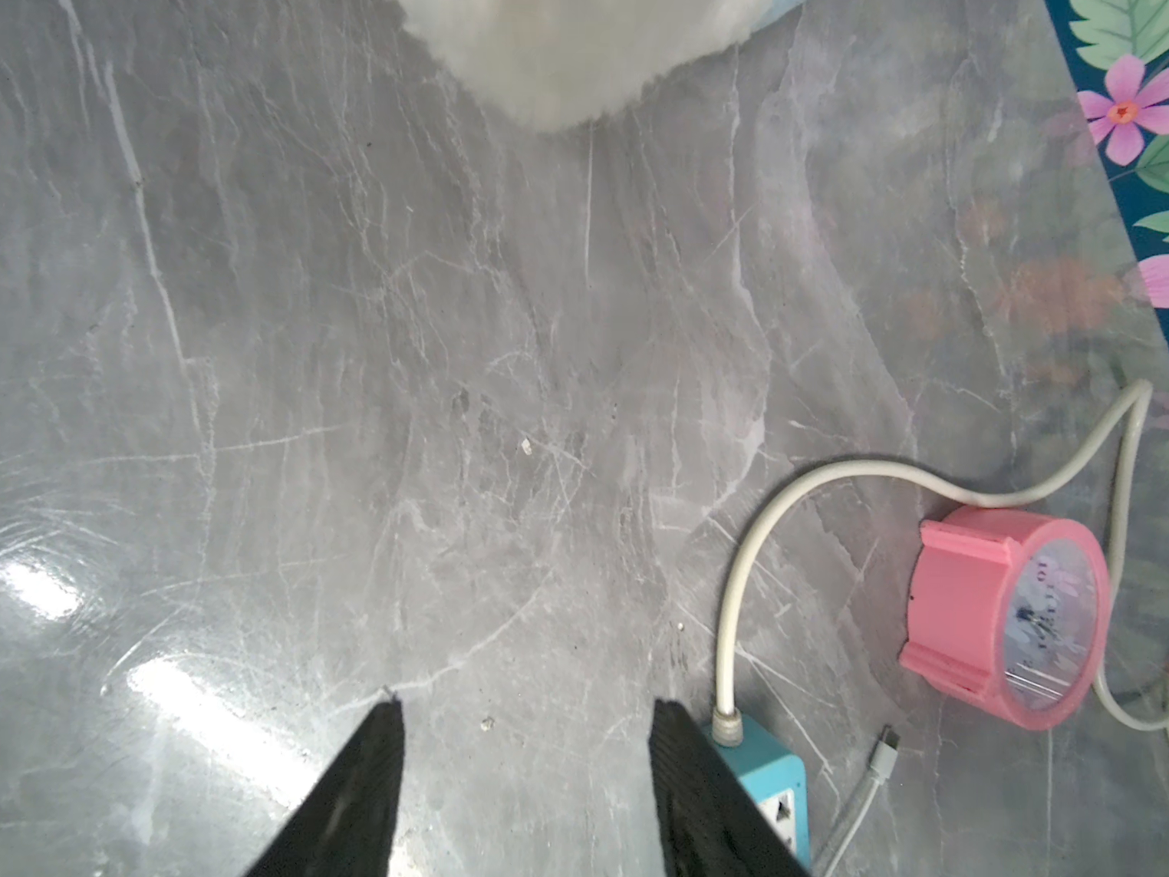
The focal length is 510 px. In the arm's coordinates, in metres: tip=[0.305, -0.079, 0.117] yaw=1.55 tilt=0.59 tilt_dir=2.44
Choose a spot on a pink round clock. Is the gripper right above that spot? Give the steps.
Pink round clock: at (1003, 611)
Where the gripper would land: (429, 575)
Gap right in the image ≈ 0.268 m
Gap up in the image ≈ -0.033 m
Image right, in the arm's axes = (cos(yaw), sin(yaw)) = (cos(1.55), sin(1.55)) = (0.021, 1.000)
Image up, in the arm's axes = (-sin(yaw), cos(yaw)) = (-1.000, 0.021)
Move = gap right × image right + gap up × image up = 0.268 × (0.021, 1.000) + (-0.033) × (-1.000, 0.021) = (0.039, 0.267) m
New position = tip + move = (0.305, -0.079) + (0.039, 0.267) = (0.344, 0.188) m
Length of the move = √(0.039² + 0.267²) = 0.270 m
Lined up (within 0.02 m)? 0.270 ≥ 0.02, so no
